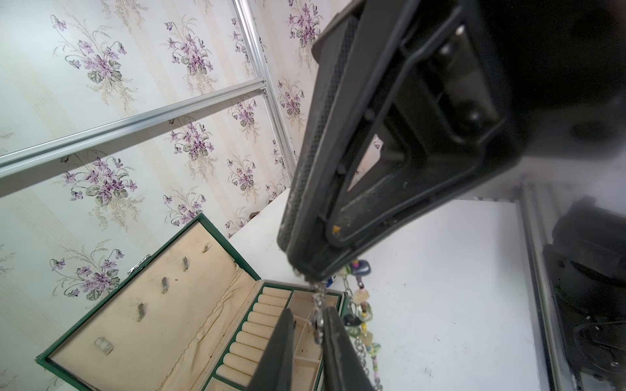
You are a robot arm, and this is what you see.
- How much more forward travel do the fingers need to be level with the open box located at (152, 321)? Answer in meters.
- about 0.134 m
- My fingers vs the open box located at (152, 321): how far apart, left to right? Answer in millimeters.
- left by 218 mm
